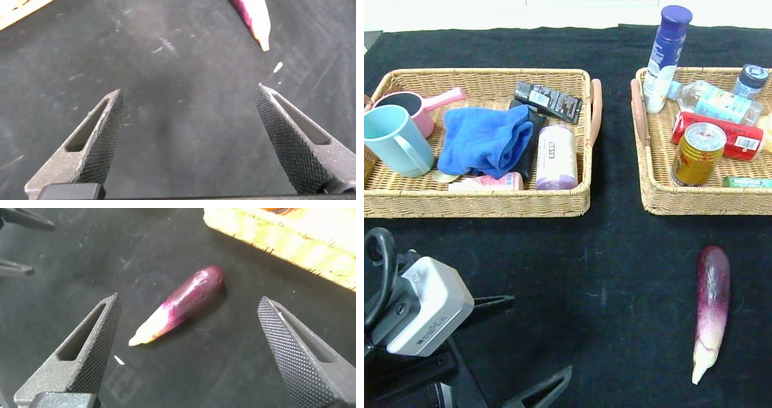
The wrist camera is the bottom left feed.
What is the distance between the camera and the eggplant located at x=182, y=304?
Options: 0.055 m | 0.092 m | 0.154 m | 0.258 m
0.258 m
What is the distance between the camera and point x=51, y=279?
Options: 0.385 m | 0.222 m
0.385 m
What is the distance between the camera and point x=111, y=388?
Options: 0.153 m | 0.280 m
0.280 m
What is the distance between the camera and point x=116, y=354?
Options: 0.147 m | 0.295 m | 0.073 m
0.295 m
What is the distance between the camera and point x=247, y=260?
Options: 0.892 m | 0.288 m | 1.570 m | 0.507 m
0.288 m
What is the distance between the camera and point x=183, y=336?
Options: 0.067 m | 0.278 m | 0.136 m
0.278 m
